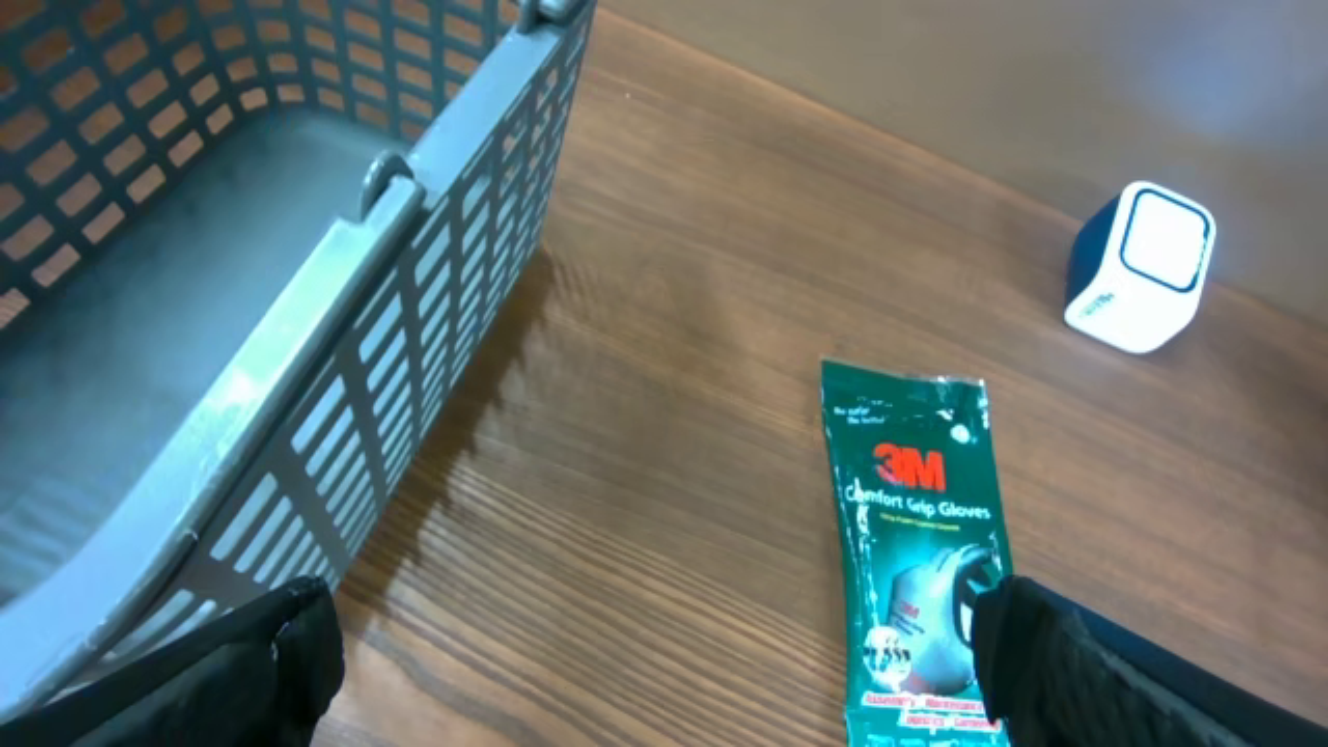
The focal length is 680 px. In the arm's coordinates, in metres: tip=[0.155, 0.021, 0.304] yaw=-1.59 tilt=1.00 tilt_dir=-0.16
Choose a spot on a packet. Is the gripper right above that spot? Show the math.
Packet: pixel (924, 546)
Going straight down, the gripper lands at: (536, 723)
Gap right in the image: about 0.247 m
Gap up in the image: about 0.110 m
Image right, in the arm's axes = (cos(yaw), sin(yaw)) = (cos(-1.59), sin(-1.59)) = (-0.019, -1.000)
Image up, in the arm's axes = (-sin(yaw), cos(yaw)) = (1.000, -0.019)
Move = gap right * image right + gap up * image up = 0.247 * (-0.019, -1.000) + 0.110 * (1.000, -0.019) = (0.105, -0.249) m
Target = tip + move = (0.155, 0.021) + (0.105, -0.249) = (0.260, -0.228) m
Length of the move = sqrt(0.105^2 + (-0.249)^2) = 0.270 m
Lined up (within 0.02 m)? 0.270 >= 0.02, so no
